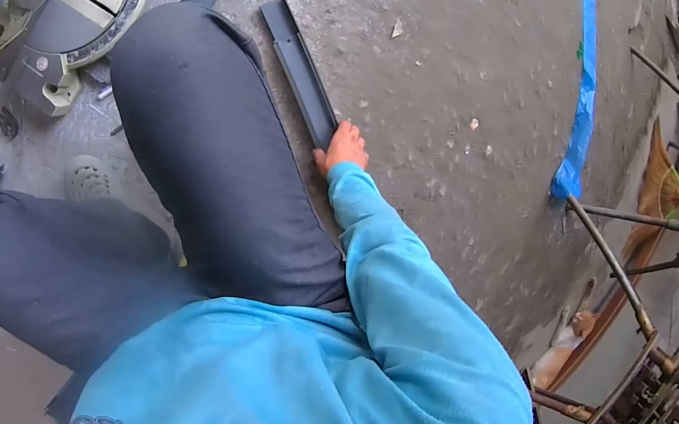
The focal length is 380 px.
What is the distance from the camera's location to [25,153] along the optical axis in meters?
0.57

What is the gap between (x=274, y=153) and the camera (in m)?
0.33

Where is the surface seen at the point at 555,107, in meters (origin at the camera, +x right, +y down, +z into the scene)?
(0.662, -0.276, 0.958)

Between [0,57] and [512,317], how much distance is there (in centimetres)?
157.8

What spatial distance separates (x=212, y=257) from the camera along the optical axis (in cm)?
35.4

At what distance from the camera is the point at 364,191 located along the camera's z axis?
571 millimetres

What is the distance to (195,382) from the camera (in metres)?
0.27

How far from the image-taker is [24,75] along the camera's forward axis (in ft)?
1.53

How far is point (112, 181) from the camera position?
2.055ft

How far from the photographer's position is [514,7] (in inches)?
32.13

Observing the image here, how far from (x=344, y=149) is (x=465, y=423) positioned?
551 mm

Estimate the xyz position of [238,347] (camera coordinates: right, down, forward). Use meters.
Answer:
(-0.086, 0.125, 0.320)

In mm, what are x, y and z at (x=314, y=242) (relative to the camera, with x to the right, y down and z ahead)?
(-27, 33, 410)

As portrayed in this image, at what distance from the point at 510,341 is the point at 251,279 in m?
1.26

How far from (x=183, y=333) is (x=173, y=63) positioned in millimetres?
265

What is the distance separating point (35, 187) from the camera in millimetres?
598
